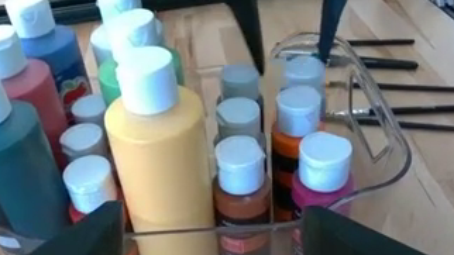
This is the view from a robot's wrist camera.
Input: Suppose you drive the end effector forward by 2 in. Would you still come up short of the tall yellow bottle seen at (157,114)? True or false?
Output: True
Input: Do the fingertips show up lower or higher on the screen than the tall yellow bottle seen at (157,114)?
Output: Lower
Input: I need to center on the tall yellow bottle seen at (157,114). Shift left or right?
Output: left
